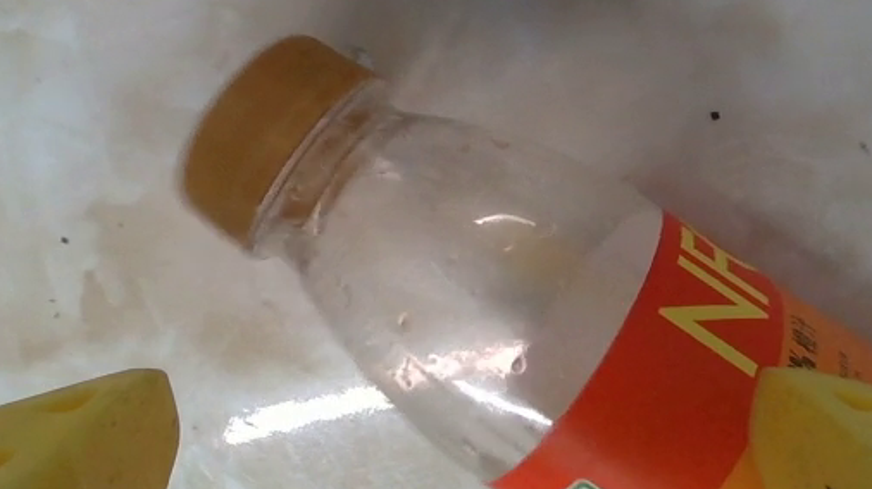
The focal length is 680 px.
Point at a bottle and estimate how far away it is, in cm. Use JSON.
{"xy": [567, 338], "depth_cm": 9.8}
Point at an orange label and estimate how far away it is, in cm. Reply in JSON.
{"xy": [643, 470], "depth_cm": 9.1}
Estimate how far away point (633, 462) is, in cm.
9.1
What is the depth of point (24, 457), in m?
0.067
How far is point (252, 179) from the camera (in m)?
0.113
